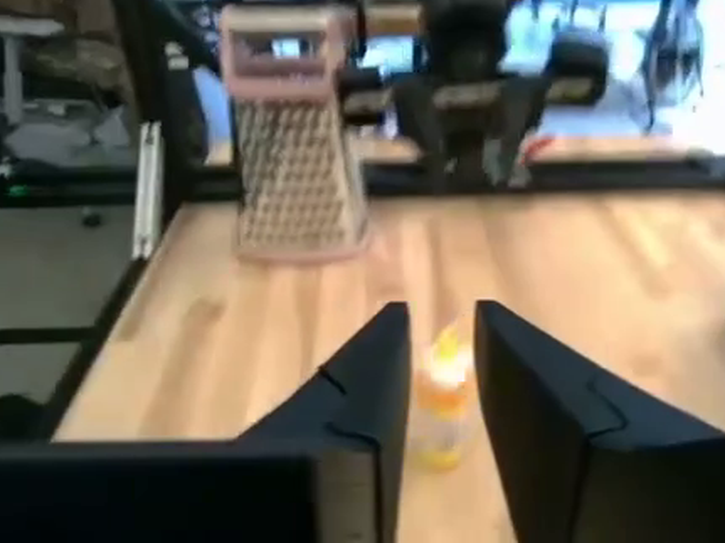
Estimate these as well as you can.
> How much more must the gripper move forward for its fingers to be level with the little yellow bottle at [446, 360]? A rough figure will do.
20 centimeters
